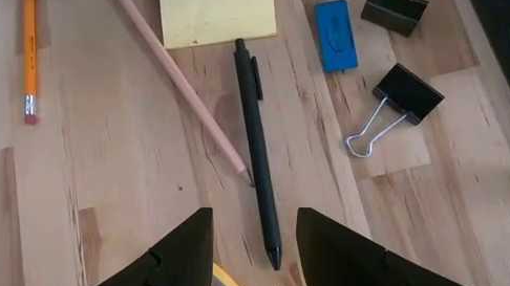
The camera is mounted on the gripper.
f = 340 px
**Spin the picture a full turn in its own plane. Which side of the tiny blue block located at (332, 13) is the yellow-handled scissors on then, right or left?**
left

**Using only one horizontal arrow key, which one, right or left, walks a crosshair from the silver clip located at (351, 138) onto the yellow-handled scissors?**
left

